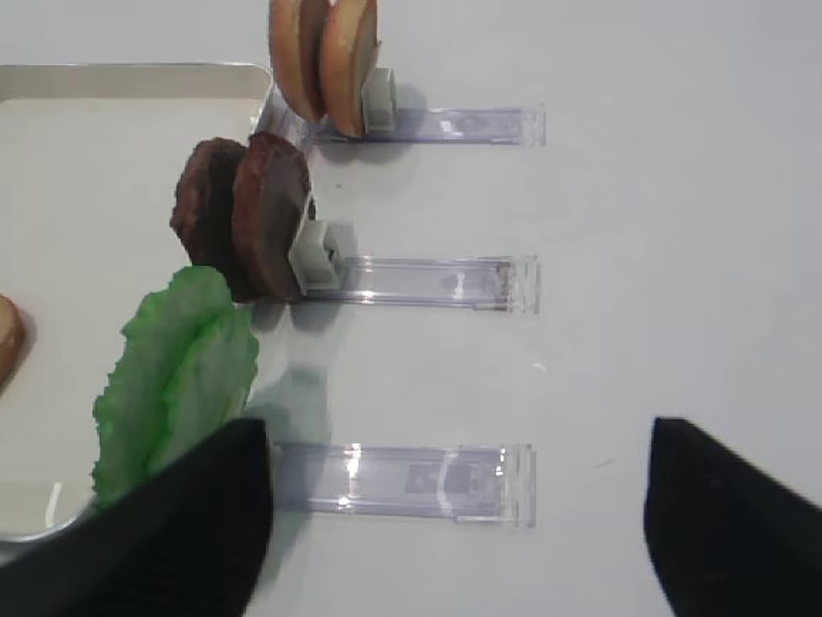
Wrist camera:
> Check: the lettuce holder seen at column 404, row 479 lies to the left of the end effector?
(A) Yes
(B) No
A
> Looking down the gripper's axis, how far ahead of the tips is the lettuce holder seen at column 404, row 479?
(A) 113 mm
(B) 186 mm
B
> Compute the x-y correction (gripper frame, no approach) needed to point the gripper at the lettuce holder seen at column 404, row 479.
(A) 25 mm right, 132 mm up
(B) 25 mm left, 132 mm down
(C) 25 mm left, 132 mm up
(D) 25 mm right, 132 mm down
B
